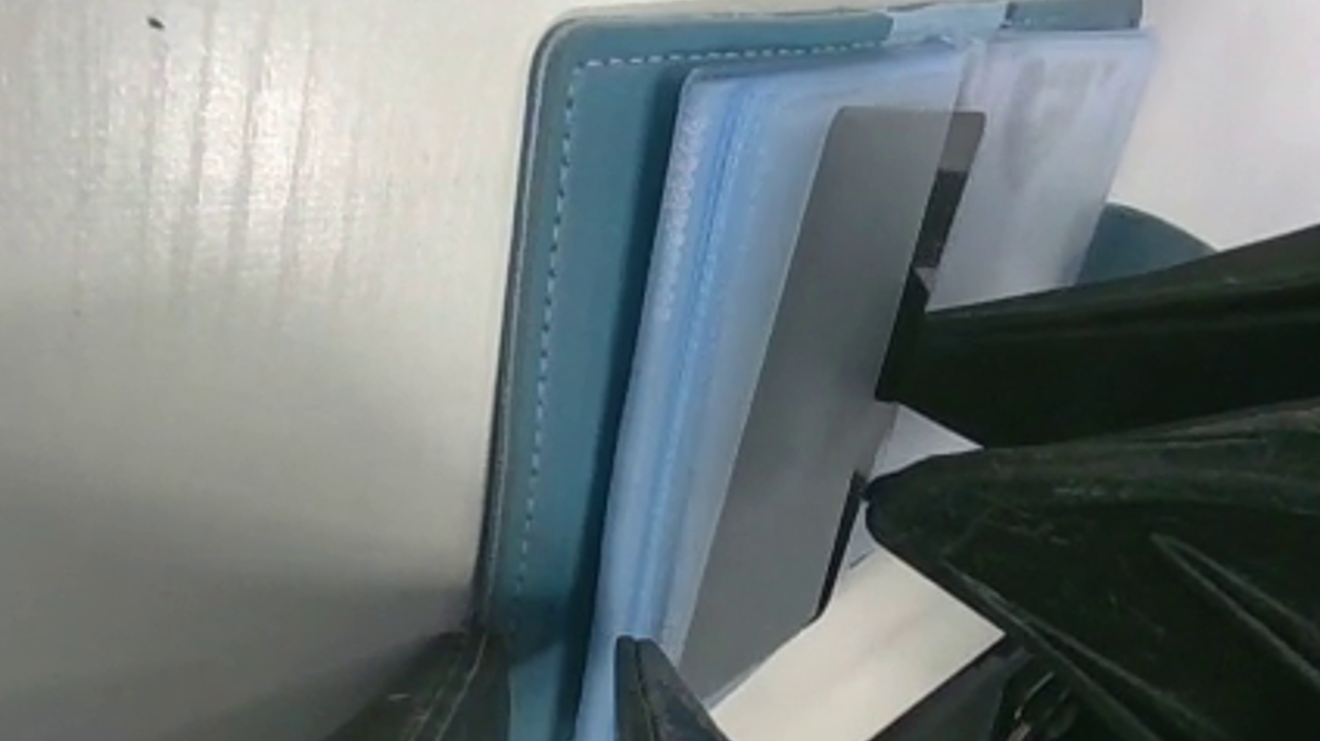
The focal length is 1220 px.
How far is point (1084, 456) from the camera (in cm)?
16.1
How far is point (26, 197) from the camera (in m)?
0.084
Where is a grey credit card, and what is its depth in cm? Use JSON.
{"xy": [891, 179], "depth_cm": 15.7}
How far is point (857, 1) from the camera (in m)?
0.153
